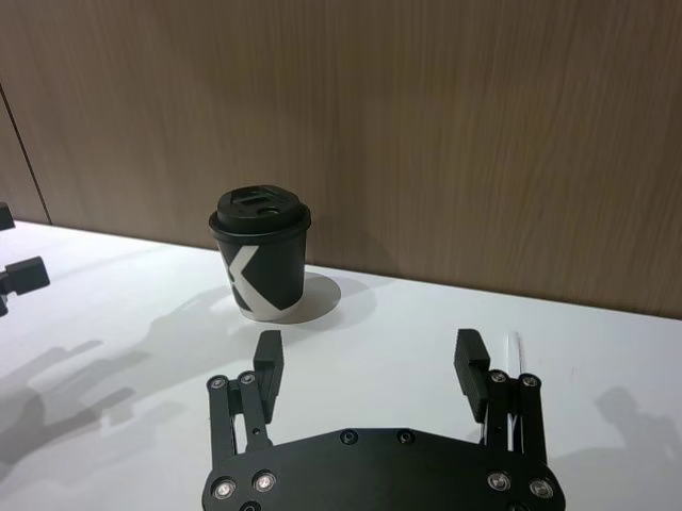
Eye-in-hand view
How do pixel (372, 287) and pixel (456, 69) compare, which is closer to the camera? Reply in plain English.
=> Between pixel (372, 287) and pixel (456, 69), the one closer to the camera is pixel (456, 69).
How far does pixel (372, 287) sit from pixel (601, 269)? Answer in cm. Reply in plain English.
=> The vector from pixel (601, 269) to pixel (372, 287) has a length of 21.7 cm.
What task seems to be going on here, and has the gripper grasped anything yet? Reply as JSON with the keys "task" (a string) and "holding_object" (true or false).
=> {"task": "possibly reaching for the lidded cup", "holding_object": false}
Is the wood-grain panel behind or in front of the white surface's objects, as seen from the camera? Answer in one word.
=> Behind
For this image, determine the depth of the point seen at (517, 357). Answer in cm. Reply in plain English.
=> Measured from the camera, the point seen at (517, 357) is 34.6 cm away.
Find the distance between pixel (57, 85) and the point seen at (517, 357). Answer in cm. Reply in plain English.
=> Between pixel (57, 85) and the point seen at (517, 357), the distance is 57.8 cm.
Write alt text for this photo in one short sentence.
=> A black and white lidded paper cup stands on a white surface in front of a wood-grain panel, with a black robot gripper in the foreground.
